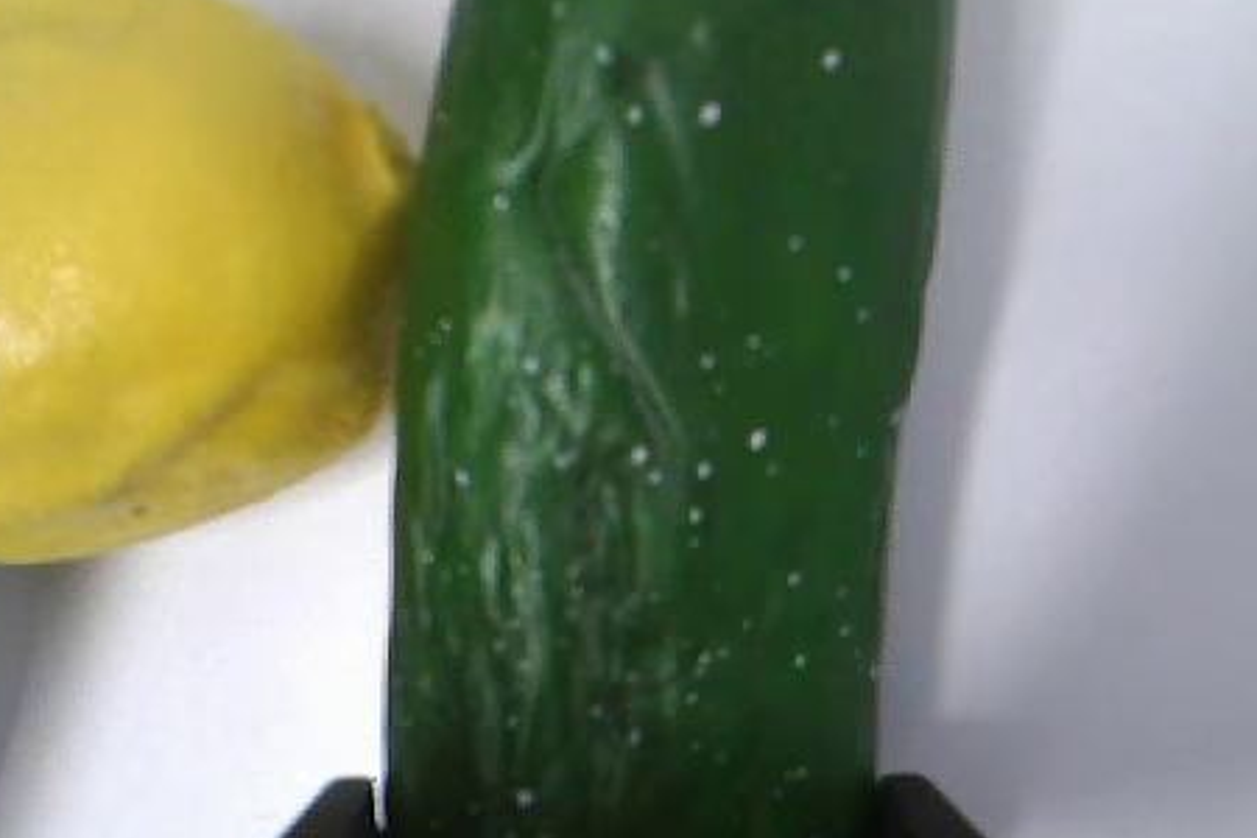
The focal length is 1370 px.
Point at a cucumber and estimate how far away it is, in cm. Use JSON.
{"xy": [646, 526], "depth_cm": 9.8}
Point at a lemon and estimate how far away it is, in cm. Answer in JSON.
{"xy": [48, 261], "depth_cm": 11.1}
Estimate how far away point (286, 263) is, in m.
0.116
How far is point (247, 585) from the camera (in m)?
0.159
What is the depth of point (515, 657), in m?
0.101
